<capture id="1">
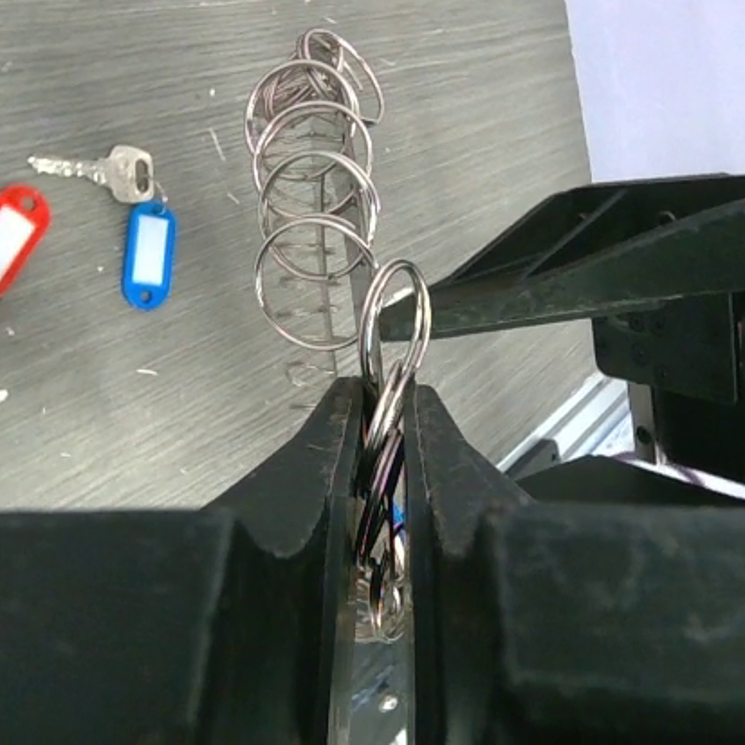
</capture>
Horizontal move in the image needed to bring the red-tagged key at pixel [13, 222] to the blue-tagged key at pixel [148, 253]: right.
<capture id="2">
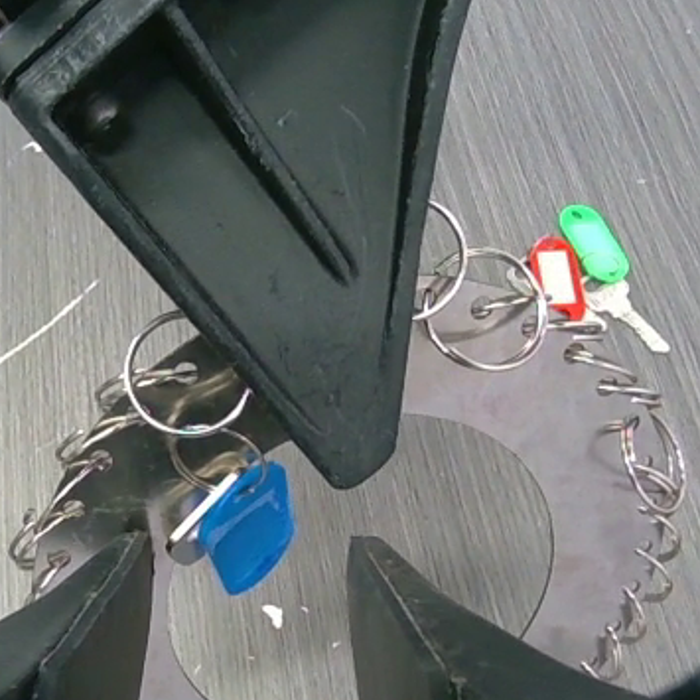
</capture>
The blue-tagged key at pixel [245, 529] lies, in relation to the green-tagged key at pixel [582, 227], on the left side of it in the image.
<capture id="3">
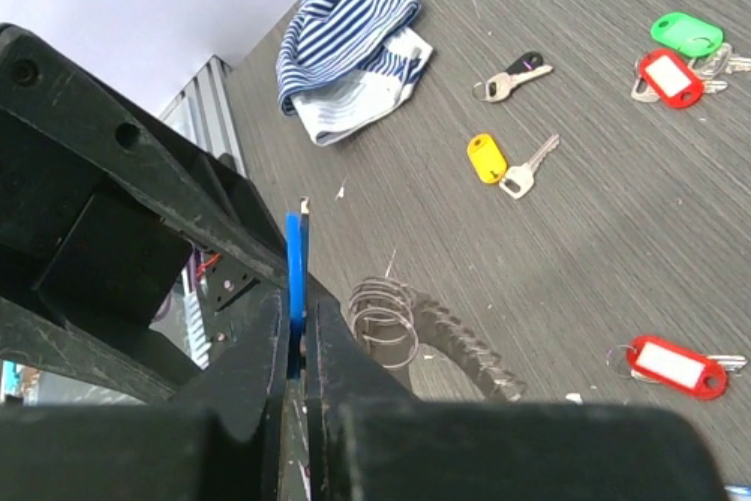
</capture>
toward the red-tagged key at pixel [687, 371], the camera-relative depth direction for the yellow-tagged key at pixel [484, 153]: closer
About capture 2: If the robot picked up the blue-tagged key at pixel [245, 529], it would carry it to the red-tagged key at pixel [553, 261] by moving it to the right in the frame.
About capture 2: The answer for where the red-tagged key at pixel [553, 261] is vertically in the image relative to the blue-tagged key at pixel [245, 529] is up.
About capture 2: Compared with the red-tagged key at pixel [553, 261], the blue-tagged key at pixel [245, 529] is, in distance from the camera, closer.
